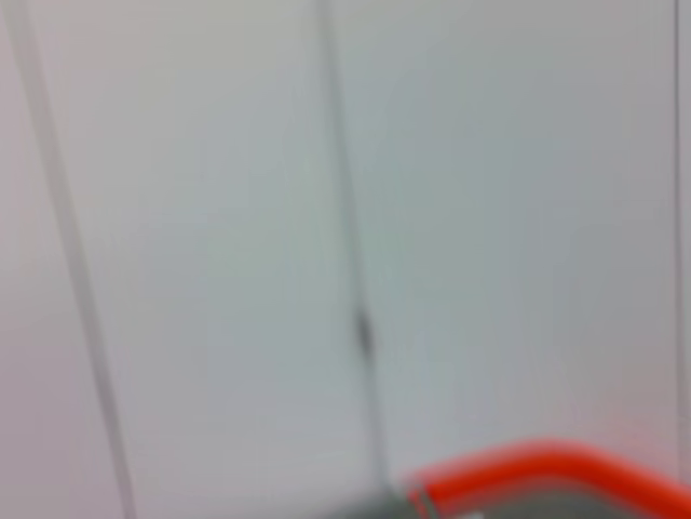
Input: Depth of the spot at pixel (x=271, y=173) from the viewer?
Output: Roughly 44.9 cm from the viewpoint.
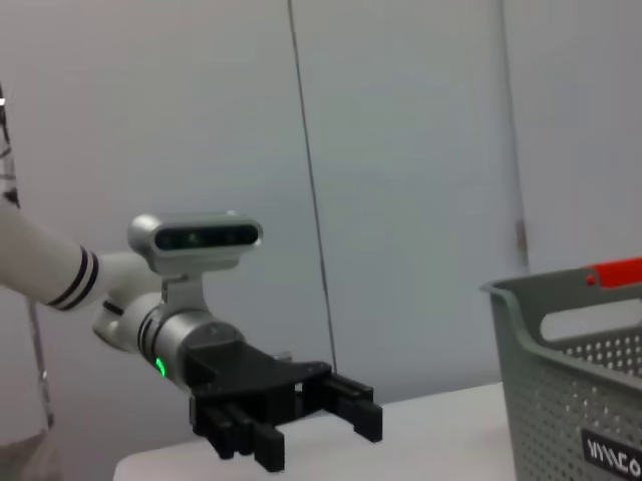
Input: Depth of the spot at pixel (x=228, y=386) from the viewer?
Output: Roughly 36.6 cm from the viewpoint.
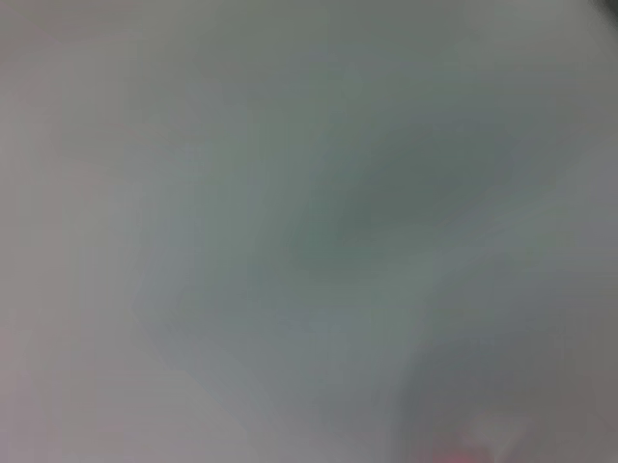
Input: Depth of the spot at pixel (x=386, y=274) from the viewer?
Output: Roughly 19.7 cm from the viewpoint.
